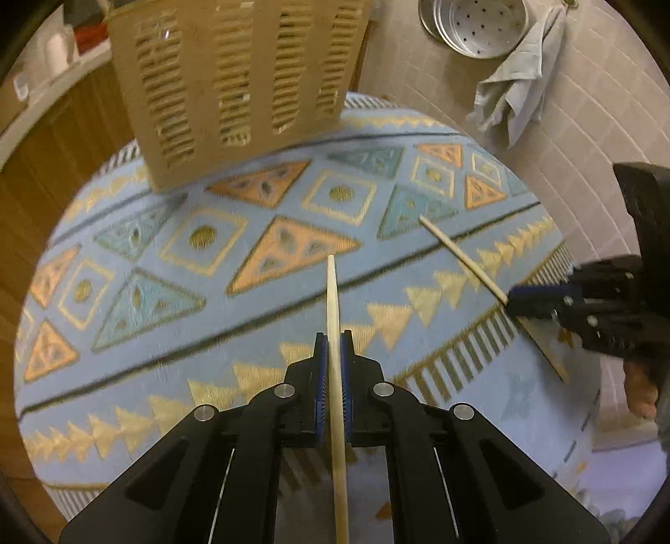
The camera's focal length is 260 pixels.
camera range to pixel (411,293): 155 mm
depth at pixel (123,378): 100 mm
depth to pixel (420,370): 133 mm
